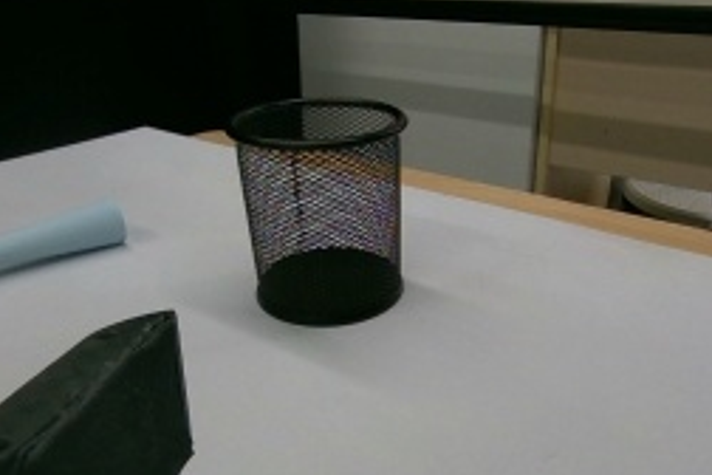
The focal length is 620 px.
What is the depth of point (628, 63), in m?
1.317
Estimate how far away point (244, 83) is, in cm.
150.6
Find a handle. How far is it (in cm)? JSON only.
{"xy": [91, 227], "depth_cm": 39.5}
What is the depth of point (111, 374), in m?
0.073
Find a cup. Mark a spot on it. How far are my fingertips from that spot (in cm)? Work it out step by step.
Where the fingertips would meet: pixel (456, 342), depth ≈ 11.2 cm
Cup: pixel (315, 145), depth ≈ 27.4 cm
Forward = object depth - fingertip depth = 27.4 - 11.2 = 16.2 cm
Right of the fingertips ≈ -5.0 cm
Down from the fingertips ≈ -7.6 cm
Total distance = √(forward² + right² + down²) = √(16.2² + (-5.0)² + (-7.6)²) = 18.6 cm
